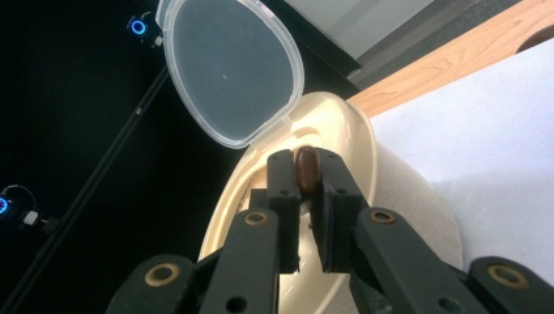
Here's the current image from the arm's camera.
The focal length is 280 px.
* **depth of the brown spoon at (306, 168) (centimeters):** 9
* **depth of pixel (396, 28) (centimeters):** 178
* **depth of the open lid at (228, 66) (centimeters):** 24
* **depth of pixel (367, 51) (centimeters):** 198
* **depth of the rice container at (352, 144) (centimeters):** 16
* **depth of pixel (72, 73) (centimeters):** 111
